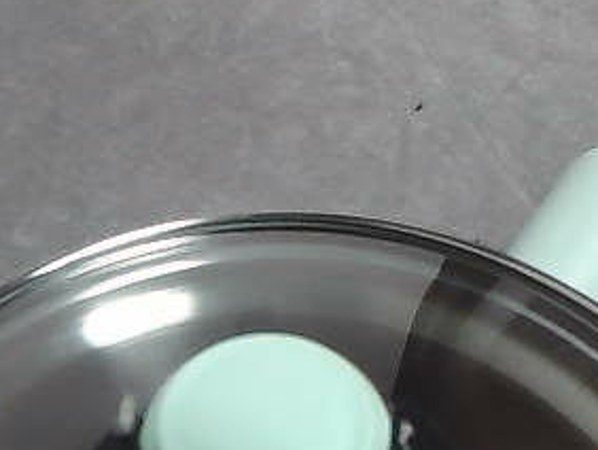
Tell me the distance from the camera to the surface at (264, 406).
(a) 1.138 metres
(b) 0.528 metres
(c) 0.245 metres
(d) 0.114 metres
(d)
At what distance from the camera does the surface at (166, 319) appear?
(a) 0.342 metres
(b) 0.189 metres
(b)
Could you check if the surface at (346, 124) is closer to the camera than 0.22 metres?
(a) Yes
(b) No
(b)
